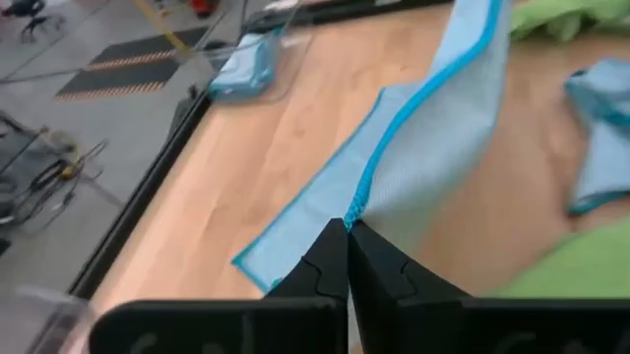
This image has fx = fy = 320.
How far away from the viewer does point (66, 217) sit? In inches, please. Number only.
73.5

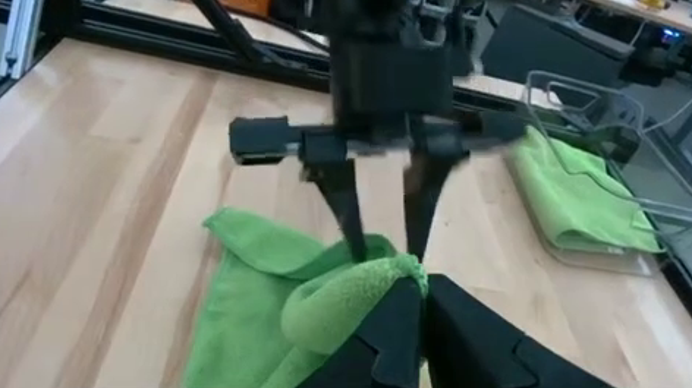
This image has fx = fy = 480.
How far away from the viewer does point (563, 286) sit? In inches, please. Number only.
18.2

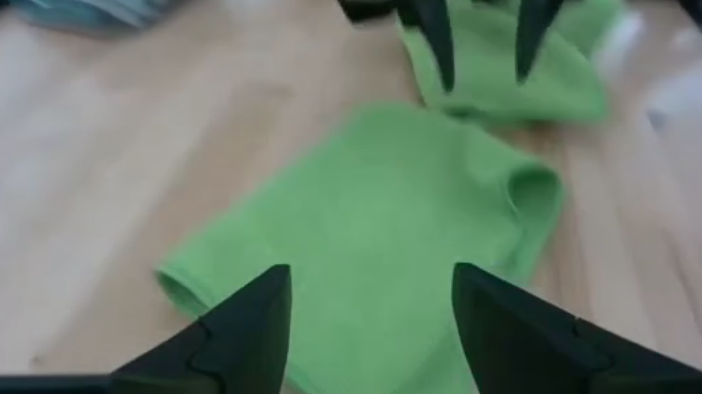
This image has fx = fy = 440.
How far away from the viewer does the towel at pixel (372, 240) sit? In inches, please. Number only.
9.9

